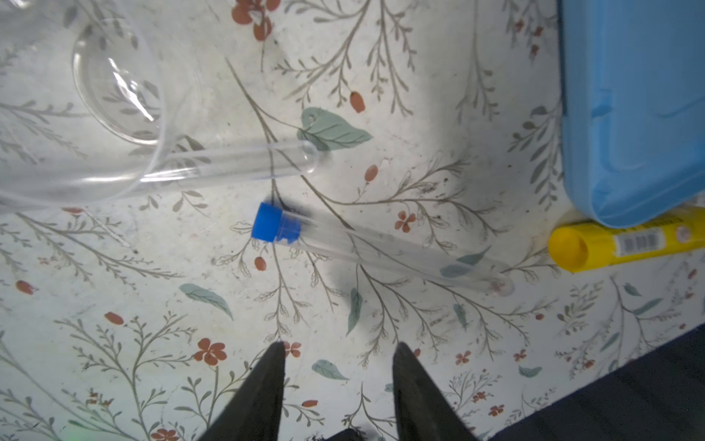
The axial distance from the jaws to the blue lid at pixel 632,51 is 7.0 cm.
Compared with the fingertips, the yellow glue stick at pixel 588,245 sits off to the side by 14.0 cm to the right.
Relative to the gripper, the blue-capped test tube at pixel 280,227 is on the left.
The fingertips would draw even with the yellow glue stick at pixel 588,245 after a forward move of 5.2 cm.
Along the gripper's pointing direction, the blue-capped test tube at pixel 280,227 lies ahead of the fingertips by 3.9 cm.
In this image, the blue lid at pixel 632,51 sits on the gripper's right.
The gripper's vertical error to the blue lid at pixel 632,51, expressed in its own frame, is 9.9 cm up.
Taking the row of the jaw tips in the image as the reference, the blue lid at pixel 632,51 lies above it.
